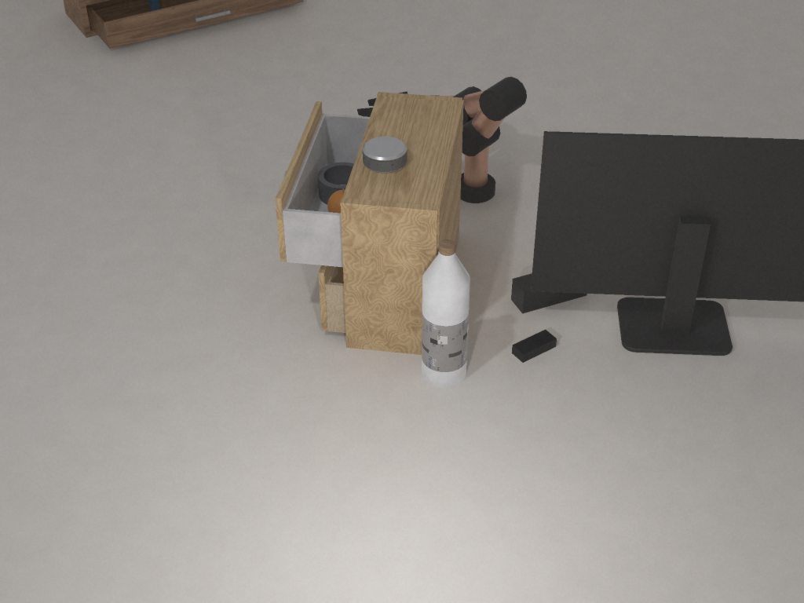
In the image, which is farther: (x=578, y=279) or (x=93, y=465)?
(x=578, y=279)

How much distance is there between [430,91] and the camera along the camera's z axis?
3.208m

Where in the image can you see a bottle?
(445, 319)

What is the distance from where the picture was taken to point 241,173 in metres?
2.885

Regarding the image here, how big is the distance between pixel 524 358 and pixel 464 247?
0.401 metres

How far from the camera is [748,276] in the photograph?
232.5 cm

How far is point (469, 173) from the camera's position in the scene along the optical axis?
9.039 feet

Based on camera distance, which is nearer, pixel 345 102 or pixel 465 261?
pixel 465 261

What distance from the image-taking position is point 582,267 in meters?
2.337

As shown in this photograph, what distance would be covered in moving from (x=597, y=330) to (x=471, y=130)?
0.568m

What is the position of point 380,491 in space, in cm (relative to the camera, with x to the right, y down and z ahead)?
(-3.8, 33.4, 207.3)

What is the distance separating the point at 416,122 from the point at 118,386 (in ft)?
2.596

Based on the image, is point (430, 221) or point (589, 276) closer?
point (430, 221)

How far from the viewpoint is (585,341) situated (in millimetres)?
2389

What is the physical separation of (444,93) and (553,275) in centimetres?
100.8

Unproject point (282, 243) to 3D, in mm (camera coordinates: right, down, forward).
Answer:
(-230, -111, 2266)

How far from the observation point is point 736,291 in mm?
2350

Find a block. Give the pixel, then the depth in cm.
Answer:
(534, 345), 234.5 cm

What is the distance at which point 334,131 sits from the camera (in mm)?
2521
